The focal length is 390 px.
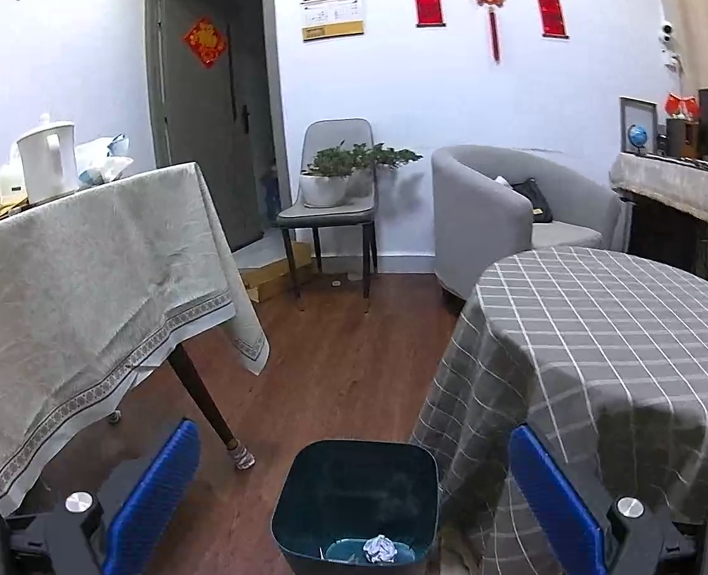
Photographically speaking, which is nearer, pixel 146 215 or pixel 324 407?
pixel 146 215

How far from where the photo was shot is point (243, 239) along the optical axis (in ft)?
9.549

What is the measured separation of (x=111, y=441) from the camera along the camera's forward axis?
0.958m

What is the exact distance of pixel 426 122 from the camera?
69.83 inches

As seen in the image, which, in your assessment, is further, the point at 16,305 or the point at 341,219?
the point at 341,219

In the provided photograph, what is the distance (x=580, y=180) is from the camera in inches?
56.64

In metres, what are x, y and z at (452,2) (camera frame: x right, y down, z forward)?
(0.485, -1.417, 1.503)

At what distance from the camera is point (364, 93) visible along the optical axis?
1776mm

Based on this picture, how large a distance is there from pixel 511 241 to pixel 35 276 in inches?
46.73

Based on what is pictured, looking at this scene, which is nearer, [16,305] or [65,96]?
[16,305]

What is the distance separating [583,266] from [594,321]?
212 mm

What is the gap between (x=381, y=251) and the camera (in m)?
2.081

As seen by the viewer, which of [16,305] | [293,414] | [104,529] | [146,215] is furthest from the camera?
[293,414]

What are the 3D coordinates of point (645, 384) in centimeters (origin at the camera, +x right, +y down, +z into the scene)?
(27.6, 8.6, 28.3)

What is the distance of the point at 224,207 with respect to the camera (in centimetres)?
270.1

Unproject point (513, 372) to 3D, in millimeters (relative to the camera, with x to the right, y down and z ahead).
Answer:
(177, 92, 399)

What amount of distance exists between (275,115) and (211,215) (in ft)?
4.845

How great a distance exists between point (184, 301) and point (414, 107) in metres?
1.578

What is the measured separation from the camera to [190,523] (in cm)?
71.0

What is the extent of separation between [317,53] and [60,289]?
5.988 feet

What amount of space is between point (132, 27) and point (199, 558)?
102.39 inches

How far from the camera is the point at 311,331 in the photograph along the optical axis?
155.2 centimetres

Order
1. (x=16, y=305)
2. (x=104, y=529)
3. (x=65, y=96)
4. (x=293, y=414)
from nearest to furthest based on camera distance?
(x=104, y=529)
(x=16, y=305)
(x=293, y=414)
(x=65, y=96)
